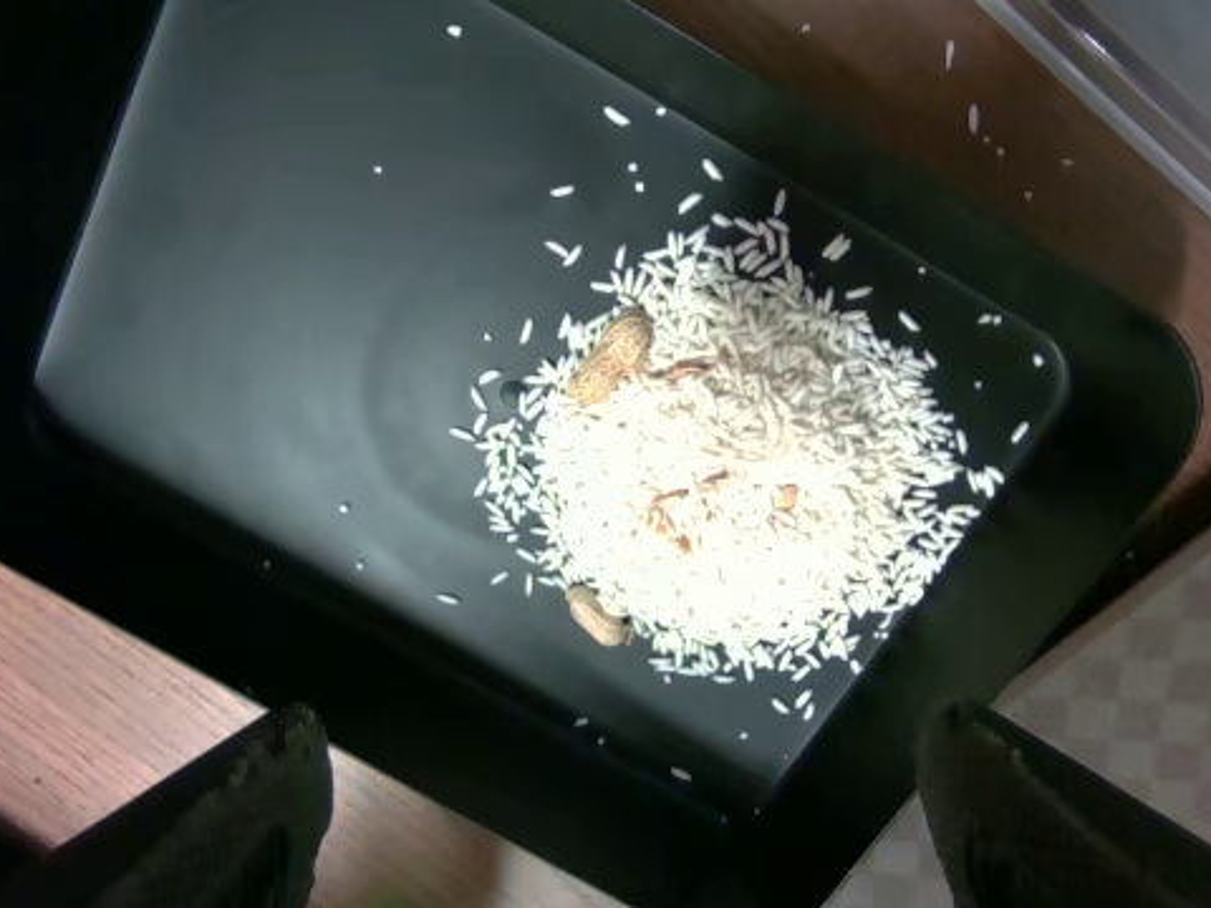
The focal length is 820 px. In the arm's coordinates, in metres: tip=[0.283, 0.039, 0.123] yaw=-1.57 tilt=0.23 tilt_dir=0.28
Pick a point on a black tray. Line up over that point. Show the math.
Black tray: pixel (220, 588)
Spot straight below the gripper: (645, 474)
Offset right in the image ≈ -0.120 m
Offset up in the image ≈ -0.036 m
Image right, in the arm's axes = (cos(yaw), sin(yaw)) = (cos(-1.57), sin(-1.57)) = (0.001, -1.000)
Image up, in the arm's axes = (-sin(yaw), cos(yaw)) = (1.000, 0.001)
Move = offset right · image right + offset up · image up = -0.120 · (0.001, -1.000) + (-0.036) · (1.000, 0.001) = (-0.036, 0.120) m
New position = tip + move = (0.283, 0.039) + (-0.036, 0.120) = (0.247, 0.159) m
Distance to move = √((-0.036)² + 0.120²) = 0.125 m
Lined up to begin with (within 0.02 m)? 0.125 ≥ 0.02, so no
